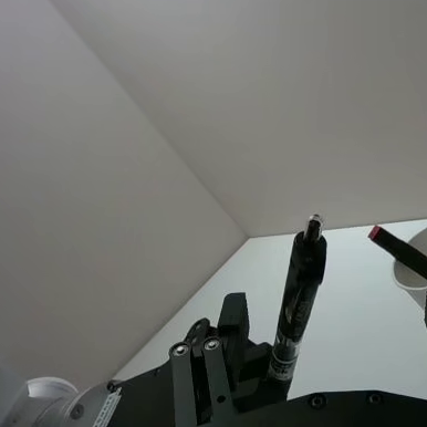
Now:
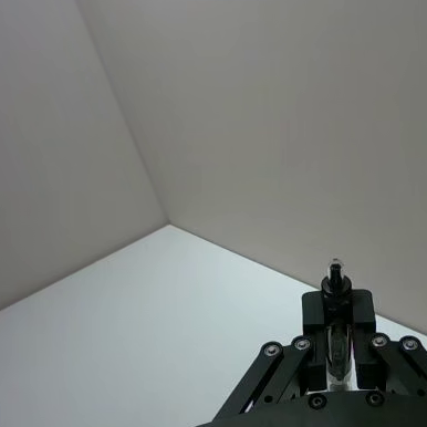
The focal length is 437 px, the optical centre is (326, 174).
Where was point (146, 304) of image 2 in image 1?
[258, 291]
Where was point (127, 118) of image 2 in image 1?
[188, 163]
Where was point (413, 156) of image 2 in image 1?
[414, 76]
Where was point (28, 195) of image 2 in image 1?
[137, 246]
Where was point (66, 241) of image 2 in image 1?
[176, 275]
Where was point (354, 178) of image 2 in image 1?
[380, 116]
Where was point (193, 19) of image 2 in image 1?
[221, 54]
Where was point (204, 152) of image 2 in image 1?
[260, 157]
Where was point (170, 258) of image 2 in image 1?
[262, 257]
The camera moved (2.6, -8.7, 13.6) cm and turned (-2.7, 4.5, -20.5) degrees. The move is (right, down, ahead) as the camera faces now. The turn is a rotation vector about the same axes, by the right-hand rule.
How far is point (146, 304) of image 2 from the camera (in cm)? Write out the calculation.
Match in image 1: (258, 291)
Lens distortion: small
Without the rotation = (258, 291) rotated by (2.7, -4.5, 20.5) degrees = (190, 234)
Disparity in y = 234 - 304 = -70 px
Pixels from centre = 234 - 174 = 60 px
Depth = (focal length × move down - pixels from centre × move ahead) / disparity = (437 × (-8.7) - 60 × 13.6) / (-70) = (-3801.9 - 816) / (-70) = -4617.9 / (-70) = 66.0 cm
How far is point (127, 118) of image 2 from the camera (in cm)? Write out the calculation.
Match in image 1: (188, 163)
Lens distortion: small
Without the rotation = (188, 163) rotated by (2.7, -4.5, 20.5) degrees = (166, 87)
Disparity in x = 166 - 127 = 39 px
Pixels from centre = 166 - 326 = -160 px
Depth = (focal length × move right - pixels from centre × move ahead) / disparity = (437 × 2.6 - (-160) × 13.6) / 39 = (1136.2 - (-2176)) / 39 = 3312.2 / 39 = 84.9 cm
